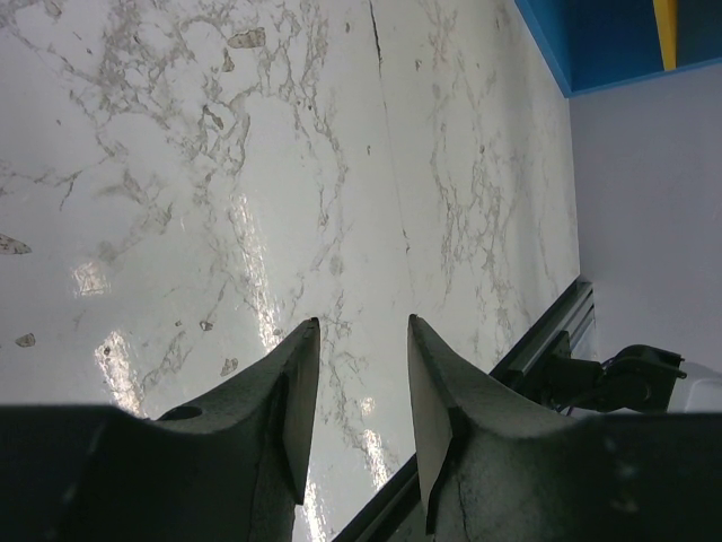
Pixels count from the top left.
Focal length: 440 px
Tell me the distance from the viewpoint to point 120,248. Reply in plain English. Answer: I'd estimate 179 mm.
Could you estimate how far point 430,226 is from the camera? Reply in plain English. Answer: 368 mm.
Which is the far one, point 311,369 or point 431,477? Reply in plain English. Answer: The farther one is point 311,369.
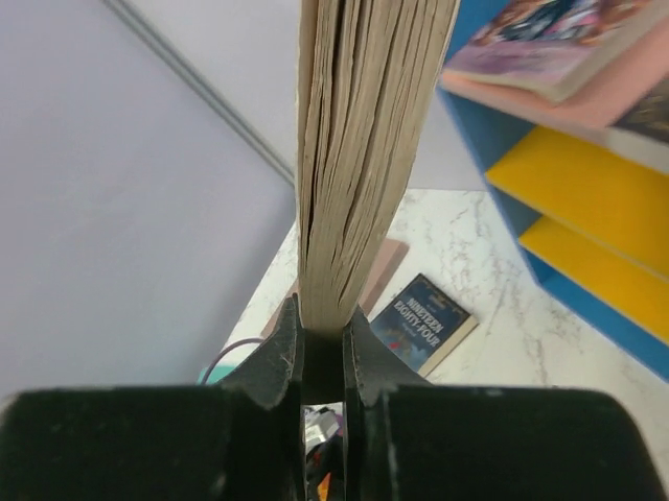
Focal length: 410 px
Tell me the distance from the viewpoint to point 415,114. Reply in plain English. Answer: I'd estimate 89 mm.
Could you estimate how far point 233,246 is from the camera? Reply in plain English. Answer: 1030 mm.
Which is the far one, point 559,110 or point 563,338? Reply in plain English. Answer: The farther one is point 563,338.
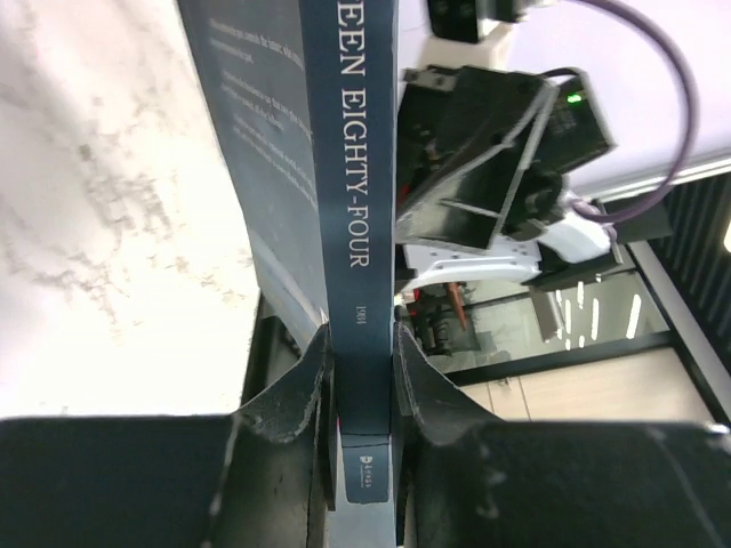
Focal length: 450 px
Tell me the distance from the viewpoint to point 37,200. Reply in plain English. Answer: I'd estimate 261 mm.
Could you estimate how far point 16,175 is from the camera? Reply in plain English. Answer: 252 mm.
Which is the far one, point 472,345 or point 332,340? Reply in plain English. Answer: The farther one is point 472,345.
